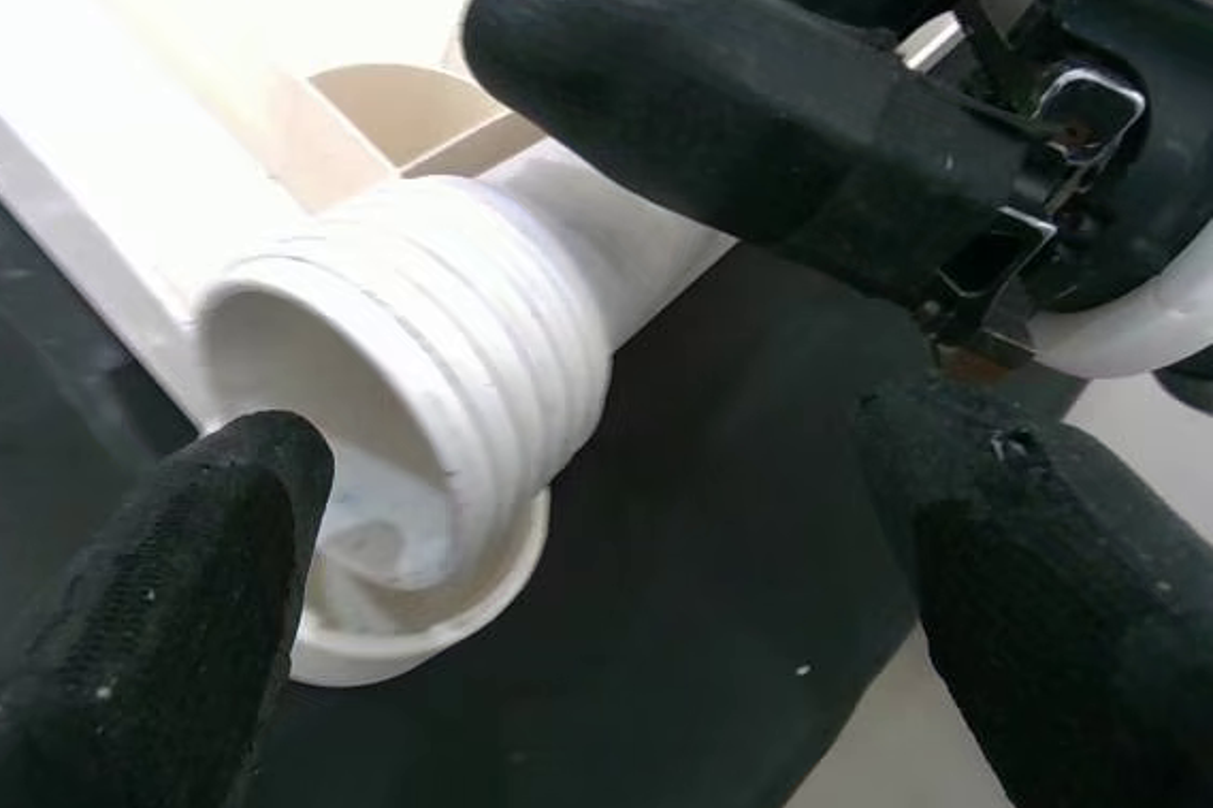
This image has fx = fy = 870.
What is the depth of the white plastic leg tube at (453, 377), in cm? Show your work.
Physical size ~ 4.9 cm
Endpoints: (268, 248), (567, 457)
Apparent size = sqrt((567 - 268)**2 + (457 - 248)**2) = 365 px
Distance = focal length * physical size / apparent size = 870 * 4.9 / 365 = 11.7 cm
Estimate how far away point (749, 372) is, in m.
0.239
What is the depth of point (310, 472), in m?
0.093
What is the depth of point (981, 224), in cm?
9.3
